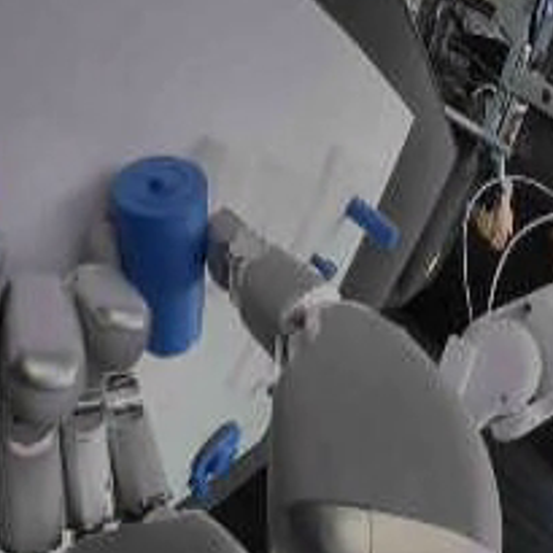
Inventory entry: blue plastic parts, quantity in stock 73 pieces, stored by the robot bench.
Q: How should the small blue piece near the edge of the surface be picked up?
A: Pinch it gently, without knocking it off the edge
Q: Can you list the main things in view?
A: Robot fingers, large blue cylinder, smaller blue pieces, pale surface, white cables
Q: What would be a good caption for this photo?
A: A grey robotic hand grips an object above a pale work surface.
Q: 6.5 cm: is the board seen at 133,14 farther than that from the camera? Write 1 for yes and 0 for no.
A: 1
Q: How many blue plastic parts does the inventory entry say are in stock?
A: The entry says there are 73 pieces in stock.
